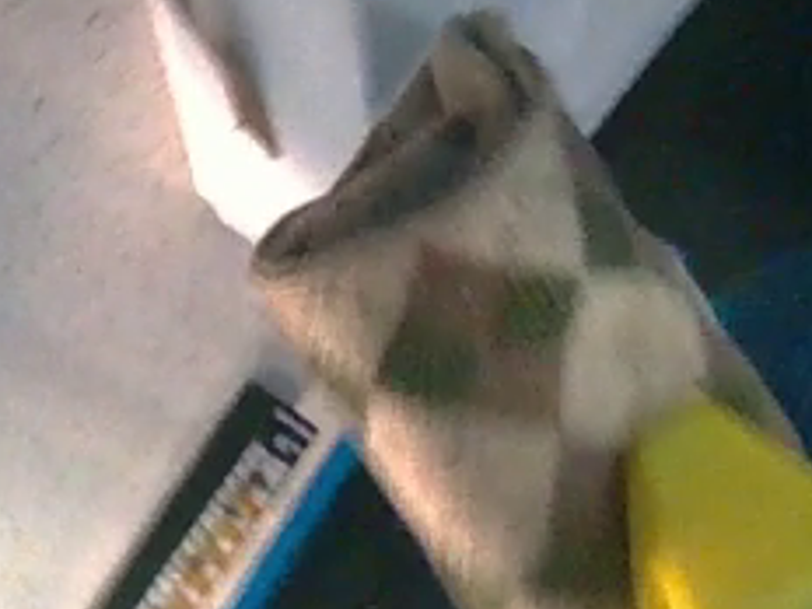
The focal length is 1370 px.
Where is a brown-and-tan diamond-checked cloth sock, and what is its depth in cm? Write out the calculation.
Position in the image: (470, 288)
Edge pixels: (373, 469), (674, 259)
Span in pixels = √((674 − 373)² + (469 − 259)²) = 367 px
Physical span ≈ 5.4 cm
Depth = focal length × physical span ÷ span in pixels = 1370 × 5.4 ÷ 367 = 20.2 cm
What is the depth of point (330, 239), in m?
0.186
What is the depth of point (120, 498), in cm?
59.5
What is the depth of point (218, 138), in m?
0.477
